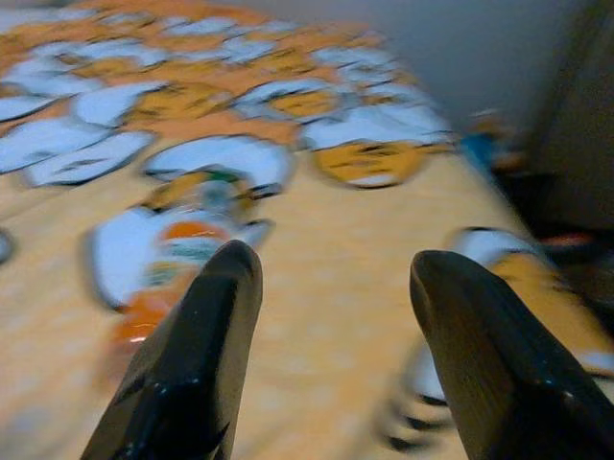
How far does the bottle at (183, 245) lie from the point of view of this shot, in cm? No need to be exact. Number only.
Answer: 28
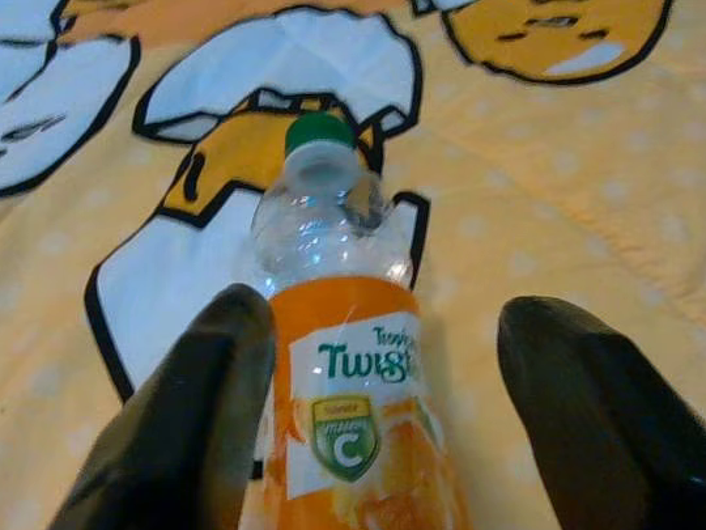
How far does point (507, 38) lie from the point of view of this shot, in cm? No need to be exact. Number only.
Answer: 27
